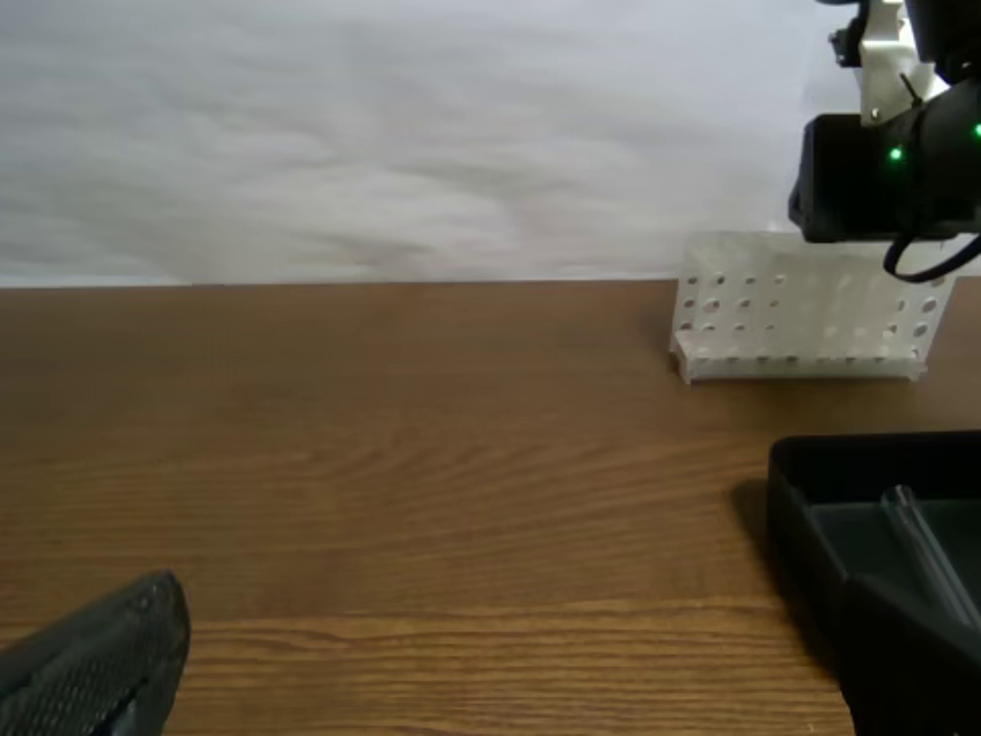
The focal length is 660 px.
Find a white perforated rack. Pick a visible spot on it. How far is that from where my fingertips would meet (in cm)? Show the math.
Where the fingertips would meet: at (507, 614), depth ≈ 9.7 cm
White perforated rack: at (793, 309), depth ≈ 45.8 cm
Forward = object depth − fingertip depth = 45.8 − 9.7 = 36.1 cm
Right of the fingertips ≈ 19.9 cm
Down from the fingertips ≈ -7.8 cm
Distance = √(forward² + right² + down²) = √(36.1² + 19.9² + (-7.8)²) = 42.0 cm
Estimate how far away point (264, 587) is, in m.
0.321
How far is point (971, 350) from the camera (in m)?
0.530
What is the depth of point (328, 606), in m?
0.312
